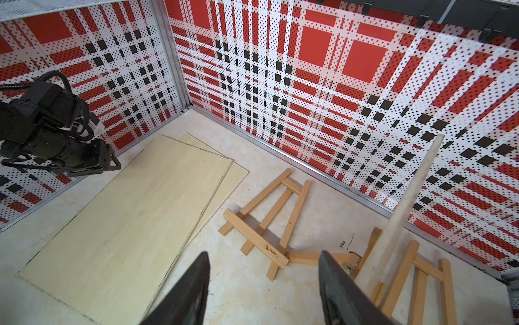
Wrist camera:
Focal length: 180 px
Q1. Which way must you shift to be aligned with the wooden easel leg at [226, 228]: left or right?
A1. To line up with the wooden easel leg at [226, 228], the gripper must shift left.

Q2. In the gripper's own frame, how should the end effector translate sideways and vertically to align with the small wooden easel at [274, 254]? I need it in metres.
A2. In the tool frame, pointing the fingers straight at the small wooden easel at [274, 254] calls for a shift of 0.03 m right and 0.28 m down.

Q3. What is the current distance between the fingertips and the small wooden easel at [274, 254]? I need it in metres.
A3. The distance separating the small wooden easel at [274, 254] from the fingertips is 0.35 m.

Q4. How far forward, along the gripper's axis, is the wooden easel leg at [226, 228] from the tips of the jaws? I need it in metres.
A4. Projected onto the approach axis, the distance from the fingertips to the wooden easel leg at [226, 228] comes to 0.29 m.

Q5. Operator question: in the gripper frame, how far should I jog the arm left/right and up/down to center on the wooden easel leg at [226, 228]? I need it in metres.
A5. Aligning the claw with the wooden easel leg at [226, 228] in the end effector's frame takes 0.10 m left and 0.28 m down.

